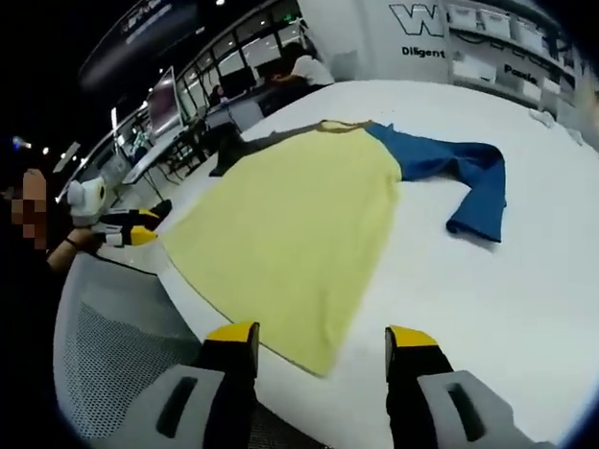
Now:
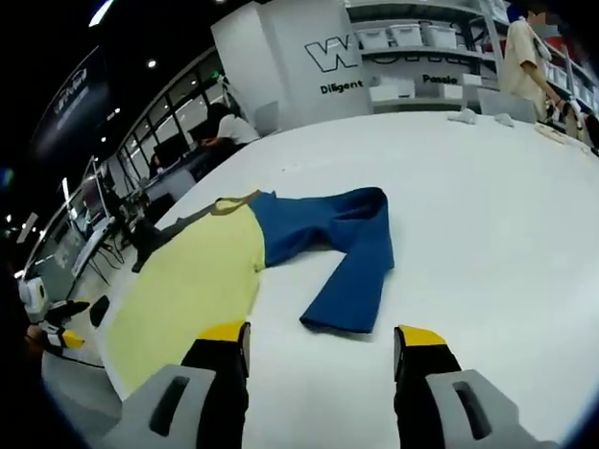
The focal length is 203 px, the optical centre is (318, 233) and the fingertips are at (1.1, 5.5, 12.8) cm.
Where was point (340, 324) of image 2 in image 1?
[481, 230]
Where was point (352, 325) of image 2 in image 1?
[489, 233]
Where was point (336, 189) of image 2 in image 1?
[450, 139]
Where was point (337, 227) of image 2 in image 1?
[465, 165]
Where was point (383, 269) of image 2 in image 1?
[503, 202]
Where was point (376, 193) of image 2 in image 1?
[492, 149]
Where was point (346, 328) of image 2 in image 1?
[484, 234]
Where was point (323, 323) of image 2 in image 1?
[468, 227]
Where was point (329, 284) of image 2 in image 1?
[465, 203]
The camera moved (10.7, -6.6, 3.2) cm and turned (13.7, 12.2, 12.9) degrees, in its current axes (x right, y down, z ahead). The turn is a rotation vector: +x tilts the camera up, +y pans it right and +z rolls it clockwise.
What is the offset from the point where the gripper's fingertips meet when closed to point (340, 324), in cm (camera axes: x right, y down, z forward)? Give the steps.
Same point in image 1: (481, 230)
Lens distortion: too large to triangulate
Depth by eye ~ 15.2 cm
Right of the camera ~ 1.7 cm
Down from the camera ~ 7.4 cm
From the fingertips = (right, down, depth) - fingertips = (1.7, 7.4, 15.2) - (1.1, 5.5, 12.8) = (0.6, 1.9, 2.4) cm
Between the fingers? no
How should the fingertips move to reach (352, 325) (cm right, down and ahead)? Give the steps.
Same point in image 1: (489, 233)
Lens distortion: too large to triangulate
Depth by eye ~ 14.8 cm
Right of the camera ~ 2.7 cm
Down from the camera ~ 7.3 cm
From the fingertips = (right, down, depth) - fingertips = (2.7, 7.3, 14.8) - (1.1, 5.5, 12.8) = (1.6, 1.8, 2.0) cm
Between the fingers? no
